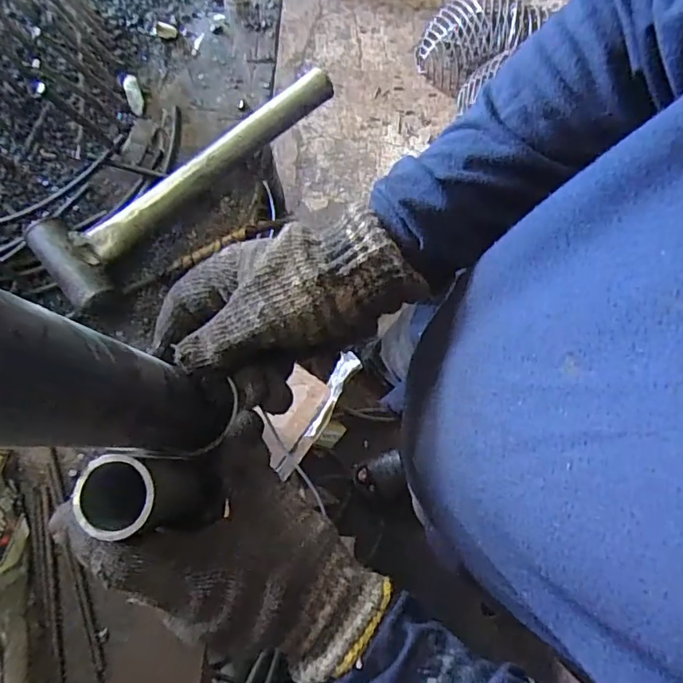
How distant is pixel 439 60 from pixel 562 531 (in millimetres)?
1447

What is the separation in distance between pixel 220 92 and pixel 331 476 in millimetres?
944

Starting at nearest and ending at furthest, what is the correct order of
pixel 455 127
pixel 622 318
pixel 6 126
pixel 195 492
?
pixel 622 318 < pixel 455 127 < pixel 195 492 < pixel 6 126

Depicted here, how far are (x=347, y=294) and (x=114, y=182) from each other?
22.5 cm

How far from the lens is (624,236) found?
212mm

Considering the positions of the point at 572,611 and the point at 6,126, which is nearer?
the point at 572,611

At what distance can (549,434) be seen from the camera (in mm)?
227

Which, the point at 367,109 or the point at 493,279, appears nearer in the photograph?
the point at 493,279

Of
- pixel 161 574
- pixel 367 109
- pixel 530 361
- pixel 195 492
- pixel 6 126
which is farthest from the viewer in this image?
pixel 367 109

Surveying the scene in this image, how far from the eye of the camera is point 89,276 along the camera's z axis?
35.6 cm

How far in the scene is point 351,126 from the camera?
140.2 centimetres

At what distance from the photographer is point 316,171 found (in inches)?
53.91

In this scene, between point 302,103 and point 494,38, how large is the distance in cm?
121.7

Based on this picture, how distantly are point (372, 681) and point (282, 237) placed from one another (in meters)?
0.238

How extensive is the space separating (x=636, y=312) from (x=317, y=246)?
0.167 meters

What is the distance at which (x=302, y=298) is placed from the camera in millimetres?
289

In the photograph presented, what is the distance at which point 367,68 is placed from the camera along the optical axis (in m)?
1.431

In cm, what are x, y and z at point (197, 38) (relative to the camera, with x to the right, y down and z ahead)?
(-11.6, -24.4, 42.2)

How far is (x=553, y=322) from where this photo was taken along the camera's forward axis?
0.234 metres

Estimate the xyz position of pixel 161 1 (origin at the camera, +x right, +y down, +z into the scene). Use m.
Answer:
(-0.147, -0.277, 0.428)

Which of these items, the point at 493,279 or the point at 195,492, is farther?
the point at 195,492

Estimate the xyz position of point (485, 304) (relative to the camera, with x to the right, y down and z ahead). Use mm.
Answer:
(78, -20, 282)

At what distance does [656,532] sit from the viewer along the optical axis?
0.178m
